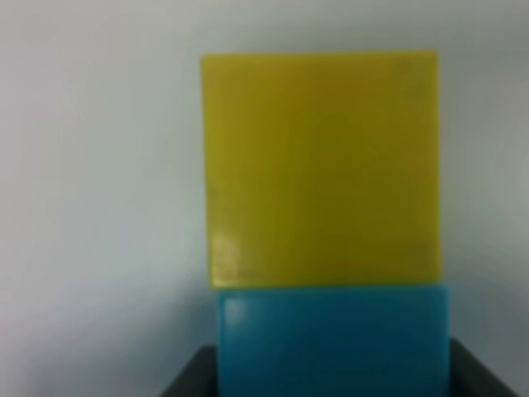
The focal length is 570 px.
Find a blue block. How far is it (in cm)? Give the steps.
Position in the image: (330, 350)
Edge pixels: (218, 369), (449, 369)
Span in pixels = 449 - 218 = 231 px
True span: about 4.4 cm
Distance from the camera = focal length * true span / span in pixels = 570 * 4.4 / 231 = 10.9 cm
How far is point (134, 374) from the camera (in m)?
0.142
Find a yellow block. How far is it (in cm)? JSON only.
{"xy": [322, 170], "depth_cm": 11.2}
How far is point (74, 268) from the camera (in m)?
0.142
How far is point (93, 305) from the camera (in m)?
0.142
